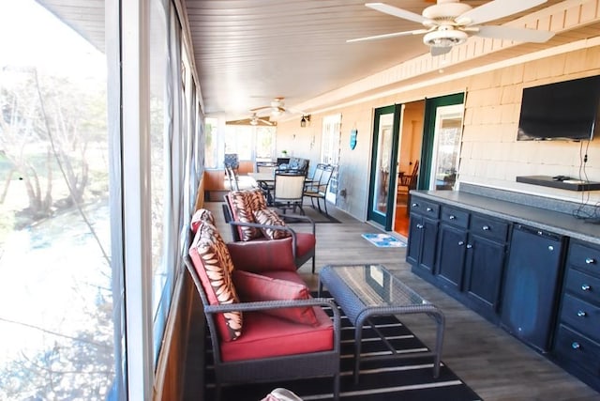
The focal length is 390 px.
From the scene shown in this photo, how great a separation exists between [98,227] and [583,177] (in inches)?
144

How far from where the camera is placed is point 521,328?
3018 mm

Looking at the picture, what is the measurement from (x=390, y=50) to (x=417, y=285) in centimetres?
254

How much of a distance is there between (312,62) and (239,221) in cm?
217

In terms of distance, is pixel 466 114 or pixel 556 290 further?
pixel 466 114

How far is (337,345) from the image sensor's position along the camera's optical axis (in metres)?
2.15

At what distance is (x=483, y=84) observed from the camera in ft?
14.4

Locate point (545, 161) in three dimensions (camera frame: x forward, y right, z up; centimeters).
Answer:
(362, 226, 35)

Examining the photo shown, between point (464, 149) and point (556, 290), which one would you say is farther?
point (464, 149)

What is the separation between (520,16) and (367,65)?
2.16 metres

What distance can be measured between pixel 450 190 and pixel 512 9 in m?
3.09

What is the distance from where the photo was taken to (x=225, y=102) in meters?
9.46

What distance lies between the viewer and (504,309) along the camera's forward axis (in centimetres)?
321

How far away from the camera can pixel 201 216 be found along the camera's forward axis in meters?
2.96

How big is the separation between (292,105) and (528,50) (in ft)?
25.5

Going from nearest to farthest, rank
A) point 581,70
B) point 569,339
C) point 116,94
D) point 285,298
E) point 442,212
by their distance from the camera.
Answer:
point 116,94 < point 285,298 < point 569,339 < point 581,70 < point 442,212

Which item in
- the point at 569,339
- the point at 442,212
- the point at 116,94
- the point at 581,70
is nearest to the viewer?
the point at 116,94

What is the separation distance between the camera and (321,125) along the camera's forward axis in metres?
10.5

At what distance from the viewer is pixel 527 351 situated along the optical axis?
2947 mm

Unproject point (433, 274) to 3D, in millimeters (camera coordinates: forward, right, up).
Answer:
(4176, 1420, -787)

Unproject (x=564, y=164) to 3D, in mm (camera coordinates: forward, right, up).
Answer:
(3420, 2305, 310)

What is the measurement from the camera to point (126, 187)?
1.15 metres

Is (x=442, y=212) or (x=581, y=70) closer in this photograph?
(x=581, y=70)
